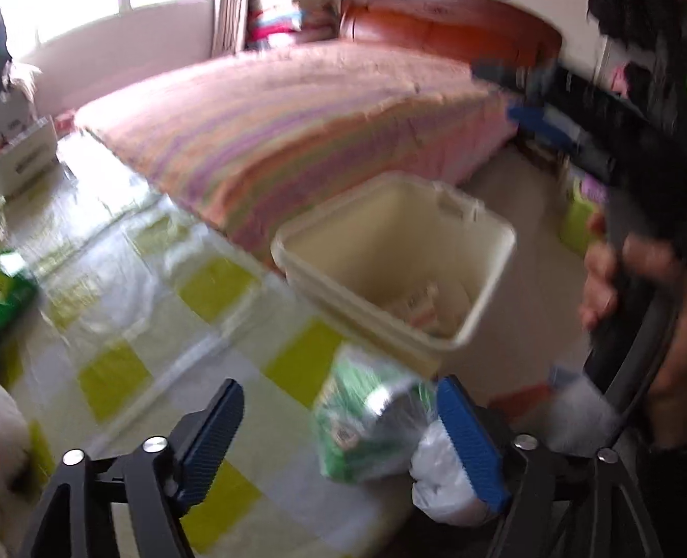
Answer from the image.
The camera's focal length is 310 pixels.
* **point column 271, row 146 camera range:** 402 millimetres
* **point column 107, row 363 camera depth:** 180 millimetres
* **farther object (point column 178, row 314 | point column 372, row 55):** Point column 372, row 55
* **closer one (point column 332, row 218, point column 358, row 515):** Point column 358, row 515
* **point column 458, row 202 camera depth:** 341 millimetres
* **point column 372, row 55 → point column 458, row 202 length:** 1491 millimetres
